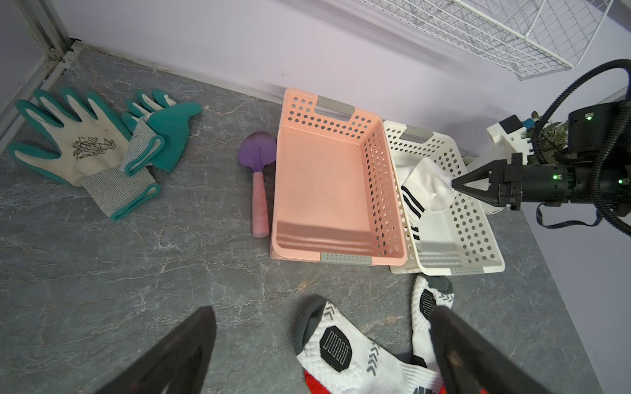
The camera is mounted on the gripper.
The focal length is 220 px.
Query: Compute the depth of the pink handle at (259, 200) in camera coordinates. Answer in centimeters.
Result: 36.2
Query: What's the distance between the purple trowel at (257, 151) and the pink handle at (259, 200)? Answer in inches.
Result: 3.6
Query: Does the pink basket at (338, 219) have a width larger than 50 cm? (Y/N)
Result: N
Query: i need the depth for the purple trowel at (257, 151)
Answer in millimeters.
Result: 400
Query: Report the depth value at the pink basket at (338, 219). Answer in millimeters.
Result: 422
